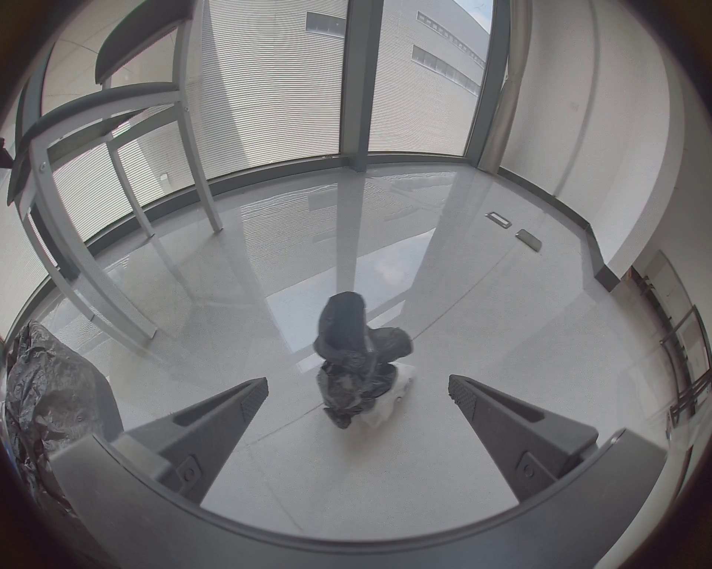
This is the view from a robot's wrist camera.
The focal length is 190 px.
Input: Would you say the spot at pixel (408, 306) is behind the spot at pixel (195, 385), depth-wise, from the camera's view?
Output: yes
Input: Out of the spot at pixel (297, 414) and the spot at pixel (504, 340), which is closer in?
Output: The spot at pixel (297, 414) is nearer the lens.
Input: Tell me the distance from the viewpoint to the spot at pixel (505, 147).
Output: Looks like 129.6 cm.
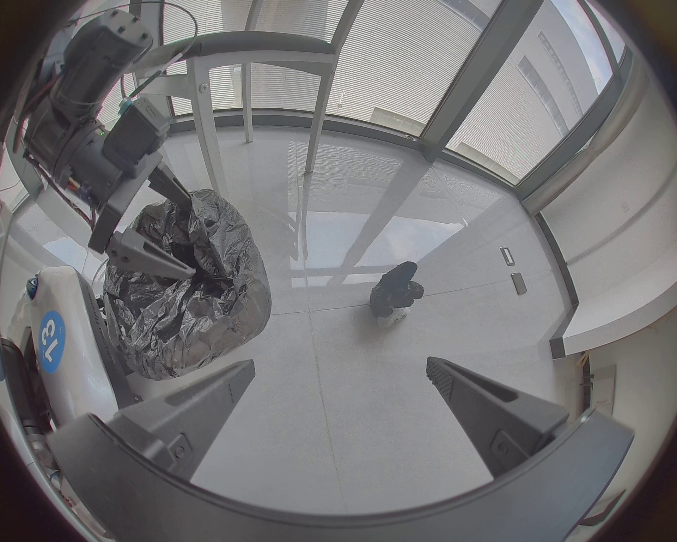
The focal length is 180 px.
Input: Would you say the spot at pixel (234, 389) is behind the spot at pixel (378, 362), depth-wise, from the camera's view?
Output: no
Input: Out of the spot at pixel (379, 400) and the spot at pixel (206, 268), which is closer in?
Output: The spot at pixel (206, 268) is nearer the lens.
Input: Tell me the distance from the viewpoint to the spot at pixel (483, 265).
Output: Looks like 69.1 cm.
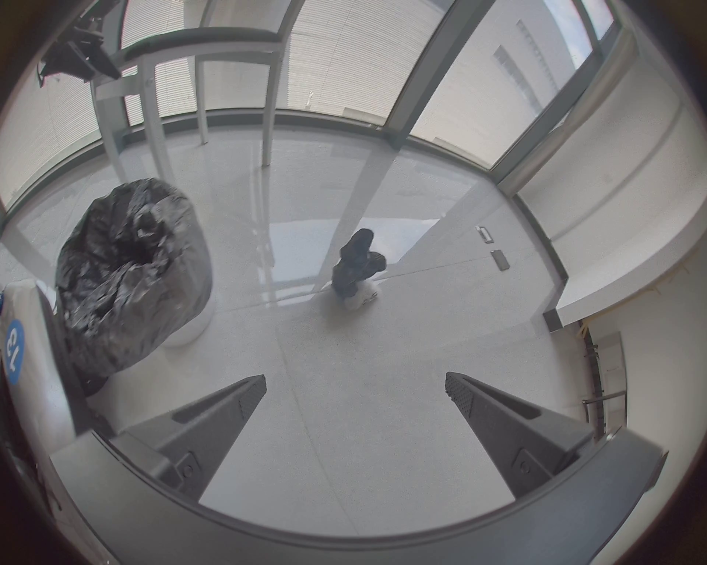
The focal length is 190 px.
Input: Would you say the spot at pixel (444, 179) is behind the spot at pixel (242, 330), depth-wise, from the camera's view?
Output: yes
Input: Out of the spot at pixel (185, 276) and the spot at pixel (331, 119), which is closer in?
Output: The spot at pixel (185, 276) is nearer the lens.
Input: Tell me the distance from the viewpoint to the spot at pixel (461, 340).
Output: Looks like 54.0 cm.
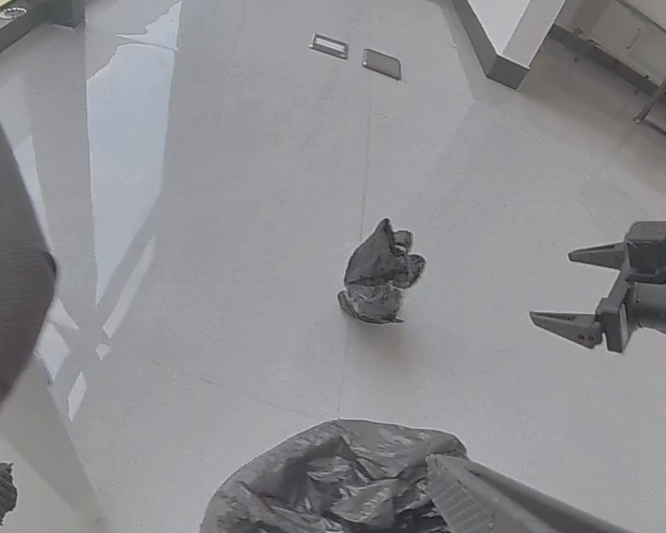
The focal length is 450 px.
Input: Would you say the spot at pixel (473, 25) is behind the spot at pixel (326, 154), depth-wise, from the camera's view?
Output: yes
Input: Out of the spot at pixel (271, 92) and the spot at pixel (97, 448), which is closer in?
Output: The spot at pixel (97, 448) is nearer the lens.
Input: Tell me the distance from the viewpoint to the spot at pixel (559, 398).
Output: Looks like 74.9 cm.
